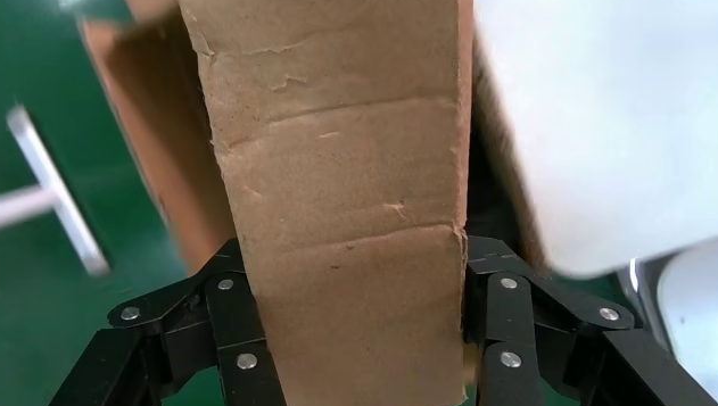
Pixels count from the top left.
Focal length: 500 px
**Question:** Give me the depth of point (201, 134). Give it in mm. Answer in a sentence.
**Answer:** The estimated depth of point (201, 134) from the camera is 523 millimeters.

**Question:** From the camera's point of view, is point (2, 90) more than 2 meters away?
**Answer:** No

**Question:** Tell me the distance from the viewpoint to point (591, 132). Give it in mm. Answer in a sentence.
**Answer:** From where the picture was taken, point (591, 132) is about 559 millimeters away.

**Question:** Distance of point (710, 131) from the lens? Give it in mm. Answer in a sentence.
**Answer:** The distance from the camera to point (710, 131) is 547 millimeters.

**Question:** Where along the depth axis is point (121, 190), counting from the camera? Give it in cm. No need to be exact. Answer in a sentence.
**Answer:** The range from the camera to point (121, 190) is 129 centimeters.

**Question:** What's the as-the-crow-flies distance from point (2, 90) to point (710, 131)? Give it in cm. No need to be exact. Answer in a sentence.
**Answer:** The 3D distance between point (2, 90) and point (710, 131) comes to 142 centimeters.

